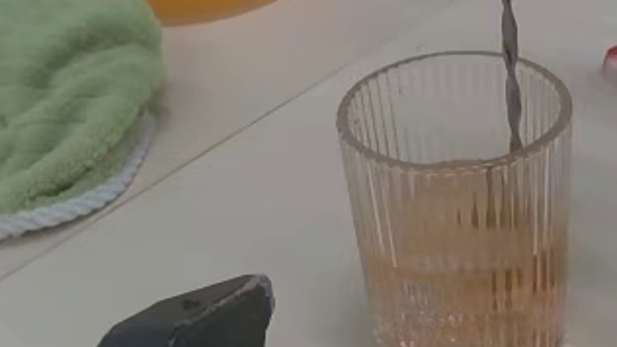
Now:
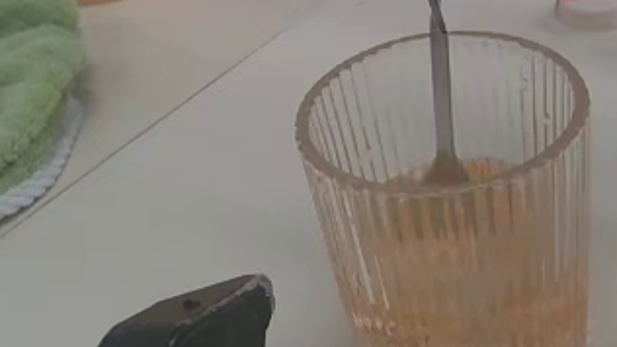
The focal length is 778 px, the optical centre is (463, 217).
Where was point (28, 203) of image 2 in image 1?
[100, 206]
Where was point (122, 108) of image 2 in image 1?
[191, 125]
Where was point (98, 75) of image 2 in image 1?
[173, 93]
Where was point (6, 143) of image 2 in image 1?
[87, 149]
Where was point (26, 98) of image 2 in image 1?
[108, 110]
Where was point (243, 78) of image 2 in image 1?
[304, 108]
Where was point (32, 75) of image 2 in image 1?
[116, 89]
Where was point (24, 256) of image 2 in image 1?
[92, 254]
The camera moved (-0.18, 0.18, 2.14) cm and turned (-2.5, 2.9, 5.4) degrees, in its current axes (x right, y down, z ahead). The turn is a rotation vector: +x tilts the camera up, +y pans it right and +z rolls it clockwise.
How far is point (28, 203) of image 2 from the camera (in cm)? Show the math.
Match in image 1: (100, 206)
Lens distortion: too large to triangulate
Estimated depth ≈ 32.0 cm
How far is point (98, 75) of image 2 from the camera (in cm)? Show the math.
Match in image 1: (173, 93)
Lens distortion: small
With the camera's turn undone = (173, 93) rotated by (2.5, -2.9, -5.4) degrees = (113, 86)
Shift in x = 113 - 98 = 15 px
Pixels from centre = 113 - 463 = -350 px
Depth = (focal length · move right - pixels from centre · move ahead) / shift = (778 · (-0.18) - (-350) · 2.14) / 15 = (-140.04 - (-749)) / 15 = 608.96 / 15 = 40.6 cm
